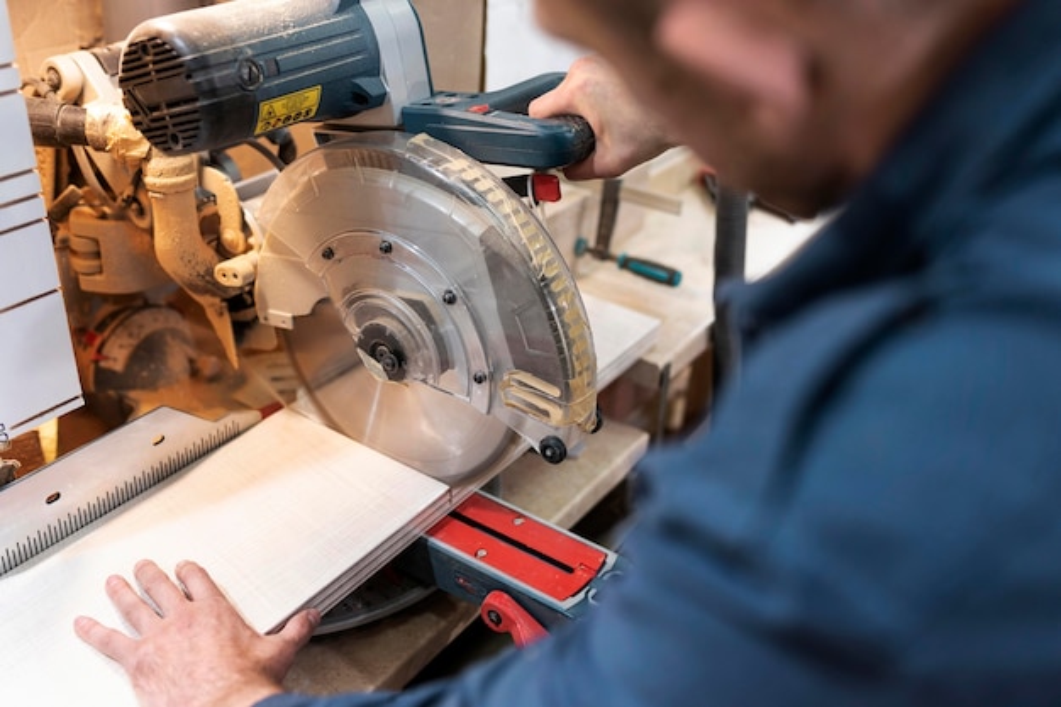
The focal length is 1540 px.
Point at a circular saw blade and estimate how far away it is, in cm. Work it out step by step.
Position in the image: (422, 304)
Edge pixels: (294, 165), (565, 443)
Apparent span = sqrt((565 - 294)^2 + (443 - 165)^2) = 388 px
Actual span ≈ 36.2 cm
Distance = focal length * actual span / apparent span = 1540 * 36.2 / 388 = 143.7 cm
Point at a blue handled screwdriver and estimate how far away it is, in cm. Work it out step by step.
Position in the image: (633, 263)
Edge pixels: (575, 244), (680, 280)
Apparent span = sqrt((680 - 575)^2 + (280 - 244)^2) = 111 px
Actual span ≈ 15.6 cm
Distance = focal length * actual span / apparent span = 1540 * 15.6 / 111 = 216.4 cm
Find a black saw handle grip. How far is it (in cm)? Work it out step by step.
Position in the image: (504, 126)
Edge pixels: (402, 111), (595, 139)
Apparent span = sqrt((595 - 402)^2 + (139 - 111)^2) = 195 px
Actual span ≈ 17.8 cm
Distance = focal length * actual span / apparent span = 1540 * 17.8 / 195 = 140.6 cm
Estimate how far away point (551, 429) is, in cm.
142.9
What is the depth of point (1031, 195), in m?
0.87
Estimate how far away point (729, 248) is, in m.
2.09
